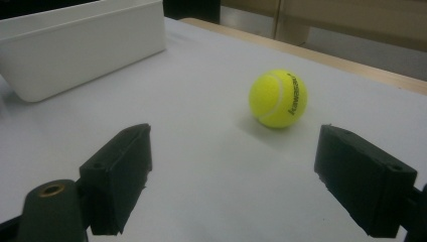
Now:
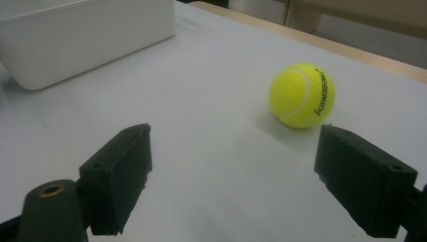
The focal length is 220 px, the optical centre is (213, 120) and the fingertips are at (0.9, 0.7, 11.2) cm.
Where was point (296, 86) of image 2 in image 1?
[271, 89]
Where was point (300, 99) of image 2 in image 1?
[275, 100]
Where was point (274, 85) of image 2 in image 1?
[252, 89]
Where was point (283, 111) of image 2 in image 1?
[261, 112]
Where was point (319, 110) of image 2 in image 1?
[293, 110]
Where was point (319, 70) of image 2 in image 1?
[291, 74]
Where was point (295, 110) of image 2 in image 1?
[271, 111]
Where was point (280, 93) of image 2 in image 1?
[258, 96]
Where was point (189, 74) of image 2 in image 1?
[179, 83]
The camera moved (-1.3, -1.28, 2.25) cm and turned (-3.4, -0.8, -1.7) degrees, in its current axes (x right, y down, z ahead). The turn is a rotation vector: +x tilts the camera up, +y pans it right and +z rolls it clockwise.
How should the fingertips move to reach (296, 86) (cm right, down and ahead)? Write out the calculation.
Match in image 1: (271, 89)
Lens distortion: small
With the camera's turn undone = (271, 89) rotated by (3.4, 0.8, 1.7) degrees = (276, 77)
Parallax in x = 276 - 296 = -20 px
Pixels from centre = 276 - 213 = 63 px
Depth = (focal length * move right - pixels from centre * move ahead) / parallax = (220 * (-1.3) - 63 * 2.25) / (-20) = (-286 - 141.75) / (-20) = -427.75 / (-20) = 21.4 cm
Right of the camera = (x - centre x) * depth / focal length = (296 - 213) * 21.4 / 220 = 8.1 cm
Down from the camera = (y - centre y) * depth / focal length = (86 - 120) * 21.4 / 220 = -3.3 cm
From the fingertips = (right, down, depth) - fingertips = (8.1, -3.3, 21.4) - (0.9, 0.7, 11.2) = (7.2, -4.0, 10.2) cm
Between the fingers? no
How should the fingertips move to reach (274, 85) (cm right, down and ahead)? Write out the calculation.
Match in image 1: (252, 89)
Lens distortion: small
With the camera's turn undone = (252, 89) rotated by (3.4, 0.8, 1.7) degrees = (257, 77)
Parallax in x = 257 - 274 = -17 px
Pixels from centre = 257 - 213 = 44 px
Depth = (focal length * move right - pixels from centre * move ahead) / parallax = (220 * (-1.3) - 44 * 2.25) / (-17) = (-286 - 99) / (-17) = -385 / (-17) = 22.6 cm
Right of the camera = (x - centre x) * depth / focal length = (274 - 213) * 22.6 / 220 = 6.3 cm
Down from the camera = (y - centre y) * depth / focal length = (85 - 120) * 22.6 / 220 = -3.6 cm
From the fingertips = (right, down, depth) - fingertips = (6.3, -3.6, 22.6) - (0.9, 0.7, 11.2) = (5.4, -4.3, 11.4) cm
Between the fingers? no
